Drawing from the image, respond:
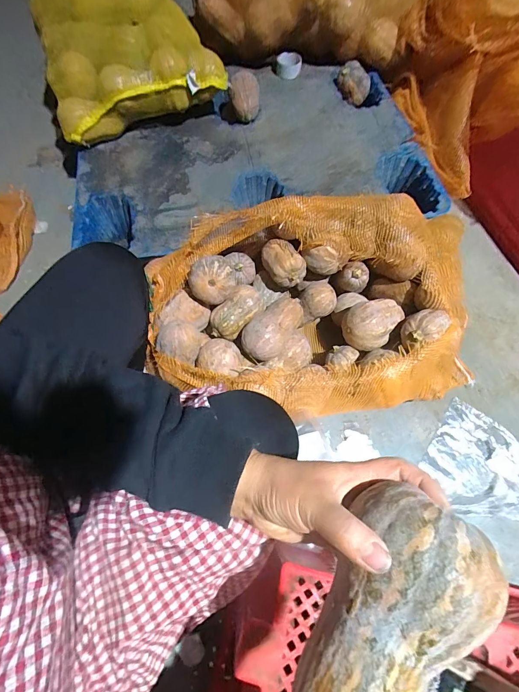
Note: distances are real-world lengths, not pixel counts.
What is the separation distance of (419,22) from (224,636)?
1.512 meters

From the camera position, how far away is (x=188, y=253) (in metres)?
0.695

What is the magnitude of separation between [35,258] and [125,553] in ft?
3.293

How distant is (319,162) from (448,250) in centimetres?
40.7

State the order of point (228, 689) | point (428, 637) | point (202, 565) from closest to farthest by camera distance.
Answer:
point (428, 637) → point (202, 565) → point (228, 689)

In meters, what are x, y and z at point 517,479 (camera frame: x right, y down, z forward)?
(0.543, 0.282, 0.699)

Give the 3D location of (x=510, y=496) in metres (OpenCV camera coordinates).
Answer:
(0.520, 0.313, 0.687)

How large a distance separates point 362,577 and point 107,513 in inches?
9.40

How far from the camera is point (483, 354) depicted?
85.0cm

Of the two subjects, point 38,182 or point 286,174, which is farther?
point 38,182

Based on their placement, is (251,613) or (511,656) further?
(251,613)

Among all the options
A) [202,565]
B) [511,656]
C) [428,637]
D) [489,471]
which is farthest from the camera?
[489,471]

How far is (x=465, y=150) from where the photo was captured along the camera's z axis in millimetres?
874

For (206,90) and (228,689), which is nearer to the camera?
(228,689)

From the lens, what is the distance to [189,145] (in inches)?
38.29

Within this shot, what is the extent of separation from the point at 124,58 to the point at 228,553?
3.432ft

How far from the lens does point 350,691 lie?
0.574 ft

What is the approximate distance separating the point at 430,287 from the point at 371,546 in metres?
0.666

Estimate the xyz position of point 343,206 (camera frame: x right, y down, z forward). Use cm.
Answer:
(16.8, -28.0, 68.2)

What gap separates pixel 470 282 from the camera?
91.9 centimetres

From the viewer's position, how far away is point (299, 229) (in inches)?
27.83

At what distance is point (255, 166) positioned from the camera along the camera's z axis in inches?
35.85

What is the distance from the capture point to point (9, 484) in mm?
217
